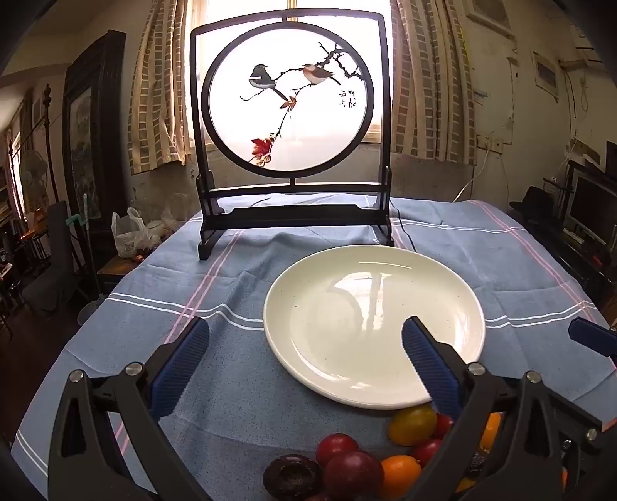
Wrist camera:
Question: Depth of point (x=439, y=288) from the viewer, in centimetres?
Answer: Depth: 28.7 cm.

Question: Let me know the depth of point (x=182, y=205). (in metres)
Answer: Around 1.171 m.

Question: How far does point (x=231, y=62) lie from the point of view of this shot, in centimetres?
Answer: About 29.3 cm.

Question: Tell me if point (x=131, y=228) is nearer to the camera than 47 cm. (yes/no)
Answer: No

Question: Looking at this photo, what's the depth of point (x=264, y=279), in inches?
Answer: I'd estimate 13.6 in.

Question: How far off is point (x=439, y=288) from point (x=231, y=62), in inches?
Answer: They're about 19.3 in apart.

